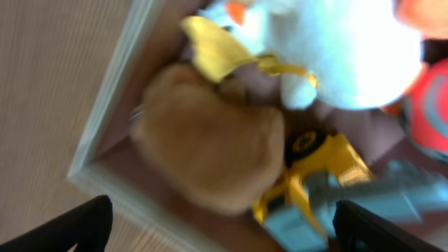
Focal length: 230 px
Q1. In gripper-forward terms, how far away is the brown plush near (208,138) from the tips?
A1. 45 mm

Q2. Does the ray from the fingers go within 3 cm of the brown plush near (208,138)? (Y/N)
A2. Y

